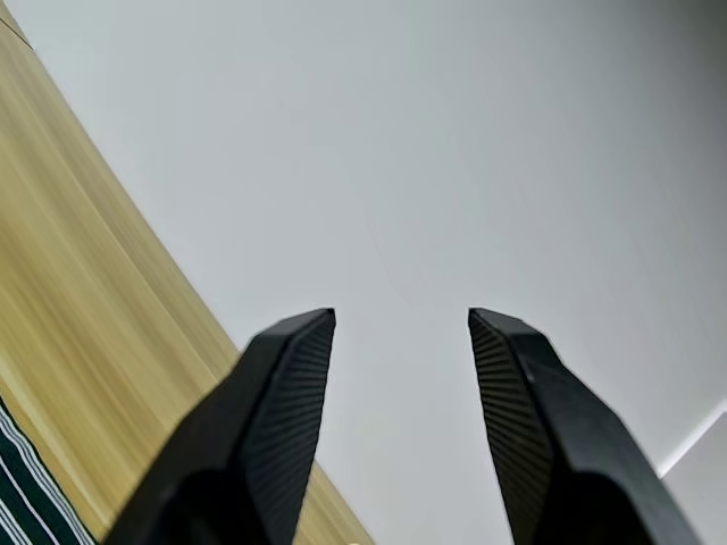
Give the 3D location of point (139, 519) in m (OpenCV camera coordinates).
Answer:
(-0.029, 0.029, 0.044)

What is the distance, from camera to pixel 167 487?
4.6 cm

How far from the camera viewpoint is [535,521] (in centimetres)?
6.1

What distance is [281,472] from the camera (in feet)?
0.209

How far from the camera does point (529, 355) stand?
0.224ft

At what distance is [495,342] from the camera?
76 millimetres

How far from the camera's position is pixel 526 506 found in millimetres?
66

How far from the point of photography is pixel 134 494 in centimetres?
4.7

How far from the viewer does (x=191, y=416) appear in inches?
2.23

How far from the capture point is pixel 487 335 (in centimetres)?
8.1
